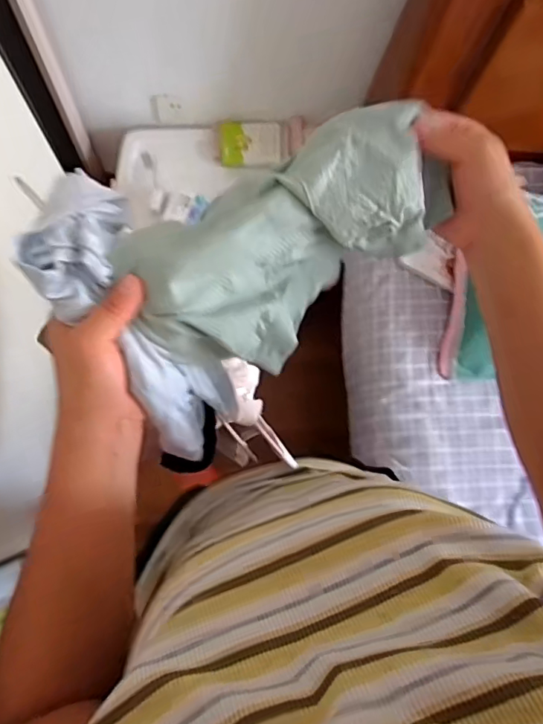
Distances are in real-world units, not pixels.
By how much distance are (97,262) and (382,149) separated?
216mm

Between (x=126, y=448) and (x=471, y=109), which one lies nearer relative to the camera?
(x=126, y=448)

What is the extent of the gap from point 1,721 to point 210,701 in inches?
7.73

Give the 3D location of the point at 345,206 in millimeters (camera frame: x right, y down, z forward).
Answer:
(51, -108, 359)

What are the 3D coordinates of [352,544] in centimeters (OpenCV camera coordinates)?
(4.4, 9.9, 28.0)

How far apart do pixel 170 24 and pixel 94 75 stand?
8.19 inches

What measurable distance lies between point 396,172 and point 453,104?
70.1 centimetres

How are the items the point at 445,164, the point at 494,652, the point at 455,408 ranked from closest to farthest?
the point at 494,652 < the point at 445,164 < the point at 455,408

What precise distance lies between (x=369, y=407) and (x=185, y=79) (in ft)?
2.803

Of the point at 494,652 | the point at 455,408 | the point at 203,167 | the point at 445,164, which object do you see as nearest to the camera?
the point at 494,652

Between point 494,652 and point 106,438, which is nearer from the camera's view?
point 494,652

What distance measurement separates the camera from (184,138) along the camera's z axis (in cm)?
132.3

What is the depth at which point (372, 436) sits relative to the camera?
3.453 feet

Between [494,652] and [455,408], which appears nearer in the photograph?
[494,652]

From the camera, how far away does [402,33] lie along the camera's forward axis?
0.953 m

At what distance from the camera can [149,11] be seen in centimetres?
106.2

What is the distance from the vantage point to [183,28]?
109.6cm

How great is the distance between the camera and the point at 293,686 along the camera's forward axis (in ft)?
0.767

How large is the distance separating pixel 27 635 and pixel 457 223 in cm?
43.4

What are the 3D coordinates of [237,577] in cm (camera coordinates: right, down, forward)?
(-1.8, 11.5, 27.7)

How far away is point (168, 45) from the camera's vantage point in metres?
1.124

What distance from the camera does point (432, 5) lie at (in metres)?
0.827

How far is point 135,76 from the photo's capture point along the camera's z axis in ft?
3.855
